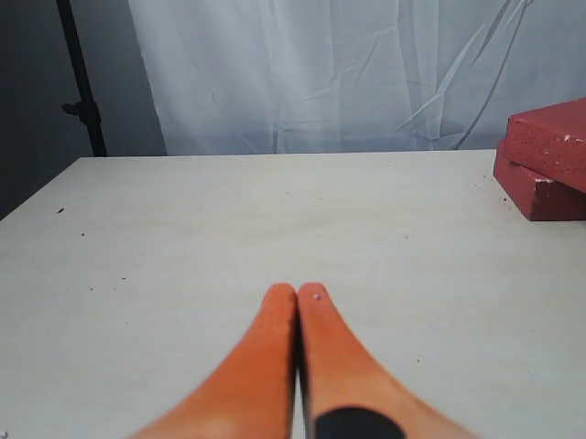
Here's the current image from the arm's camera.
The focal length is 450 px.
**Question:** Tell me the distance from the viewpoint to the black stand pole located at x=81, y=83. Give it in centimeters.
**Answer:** roughly 71.9cm

